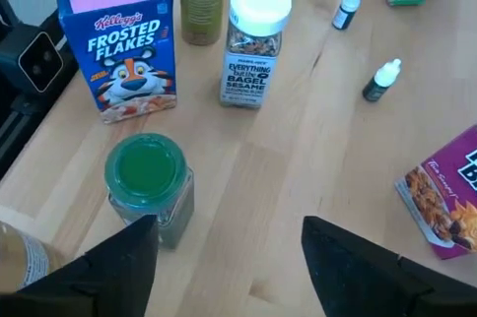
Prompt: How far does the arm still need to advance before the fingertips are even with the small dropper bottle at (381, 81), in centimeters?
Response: 21.9 centimeters

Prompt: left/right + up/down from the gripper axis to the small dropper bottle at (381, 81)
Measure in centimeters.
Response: 15.9 centimeters right, 3.4 centimeters up

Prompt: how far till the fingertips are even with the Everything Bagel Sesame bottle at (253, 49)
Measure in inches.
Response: 6.6 inches

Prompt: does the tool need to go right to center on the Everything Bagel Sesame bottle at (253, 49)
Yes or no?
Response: yes

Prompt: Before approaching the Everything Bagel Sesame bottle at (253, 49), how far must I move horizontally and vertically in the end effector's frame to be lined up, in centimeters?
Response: 2.8 centimeters right, 6.1 centimeters up

